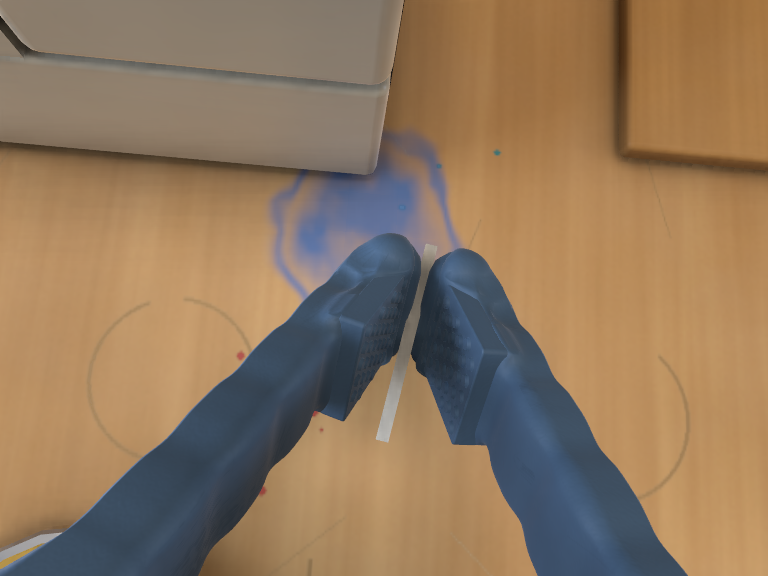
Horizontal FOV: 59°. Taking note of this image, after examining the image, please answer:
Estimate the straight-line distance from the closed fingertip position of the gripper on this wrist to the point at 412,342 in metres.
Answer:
0.015

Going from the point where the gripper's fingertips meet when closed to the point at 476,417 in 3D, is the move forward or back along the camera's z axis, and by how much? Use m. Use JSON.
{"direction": "back", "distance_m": 0.033}

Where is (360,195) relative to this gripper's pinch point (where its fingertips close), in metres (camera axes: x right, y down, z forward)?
(-0.018, -0.039, 0.096)

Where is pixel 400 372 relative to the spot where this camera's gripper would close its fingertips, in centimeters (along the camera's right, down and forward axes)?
(-0.4, 1.9, -1.1)

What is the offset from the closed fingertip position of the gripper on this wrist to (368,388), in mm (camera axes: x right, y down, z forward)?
(-14, 36, 82)

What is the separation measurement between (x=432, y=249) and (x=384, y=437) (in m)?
0.048

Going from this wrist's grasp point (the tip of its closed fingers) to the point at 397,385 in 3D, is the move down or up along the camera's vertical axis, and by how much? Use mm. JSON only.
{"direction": "down", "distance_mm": 22}

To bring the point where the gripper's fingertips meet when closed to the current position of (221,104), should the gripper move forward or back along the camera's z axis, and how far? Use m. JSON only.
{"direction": "forward", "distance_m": 0.039}

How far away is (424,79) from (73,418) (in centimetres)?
19.1

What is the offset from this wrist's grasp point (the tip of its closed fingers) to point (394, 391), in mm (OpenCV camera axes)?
(-6, 23, -12)

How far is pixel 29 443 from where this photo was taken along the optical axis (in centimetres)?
24.5

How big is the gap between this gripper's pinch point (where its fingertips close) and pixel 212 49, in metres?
0.086

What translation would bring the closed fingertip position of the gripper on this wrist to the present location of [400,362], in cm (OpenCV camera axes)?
(-0.4, 1.6, -1.0)

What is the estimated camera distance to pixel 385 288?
14.9 centimetres

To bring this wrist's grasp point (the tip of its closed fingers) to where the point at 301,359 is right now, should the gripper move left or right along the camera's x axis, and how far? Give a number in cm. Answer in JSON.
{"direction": "left", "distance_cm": 2.3}

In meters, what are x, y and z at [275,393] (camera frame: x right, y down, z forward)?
(-0.018, 0.018, 0.115)

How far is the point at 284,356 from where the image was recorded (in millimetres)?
122

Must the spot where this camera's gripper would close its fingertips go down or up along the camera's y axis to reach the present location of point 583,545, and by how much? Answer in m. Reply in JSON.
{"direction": "down", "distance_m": 0.037}

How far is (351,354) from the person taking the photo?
138mm
